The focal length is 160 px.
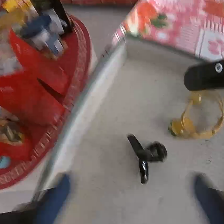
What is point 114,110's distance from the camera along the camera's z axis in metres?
0.160

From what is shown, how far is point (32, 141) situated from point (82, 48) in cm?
31.3

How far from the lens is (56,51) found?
1.483 ft

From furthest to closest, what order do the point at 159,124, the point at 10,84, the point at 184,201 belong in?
the point at 10,84, the point at 159,124, the point at 184,201

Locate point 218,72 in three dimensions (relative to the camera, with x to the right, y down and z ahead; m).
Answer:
(0.060, -0.025, 0.076)

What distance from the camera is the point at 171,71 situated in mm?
163

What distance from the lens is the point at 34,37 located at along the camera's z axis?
14.63 inches

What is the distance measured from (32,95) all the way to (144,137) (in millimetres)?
237

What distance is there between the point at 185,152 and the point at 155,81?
0.256ft

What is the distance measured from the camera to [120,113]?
0.519ft

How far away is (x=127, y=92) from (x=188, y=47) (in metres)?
0.104

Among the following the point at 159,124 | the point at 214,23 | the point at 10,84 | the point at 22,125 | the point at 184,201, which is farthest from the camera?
the point at 22,125

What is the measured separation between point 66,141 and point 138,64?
0.364 ft

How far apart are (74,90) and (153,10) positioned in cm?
28.5

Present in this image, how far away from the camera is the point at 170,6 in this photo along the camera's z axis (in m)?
0.218

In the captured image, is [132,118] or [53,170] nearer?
[53,170]

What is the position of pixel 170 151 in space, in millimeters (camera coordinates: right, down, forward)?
(52, 35, 135)

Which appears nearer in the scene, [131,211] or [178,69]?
[131,211]

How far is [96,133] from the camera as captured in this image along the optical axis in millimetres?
156

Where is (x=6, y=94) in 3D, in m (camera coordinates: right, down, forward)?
(-0.208, -0.039, 0.271)

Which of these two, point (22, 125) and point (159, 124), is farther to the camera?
point (22, 125)

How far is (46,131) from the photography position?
1.304 ft

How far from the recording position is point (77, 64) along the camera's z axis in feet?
1.498
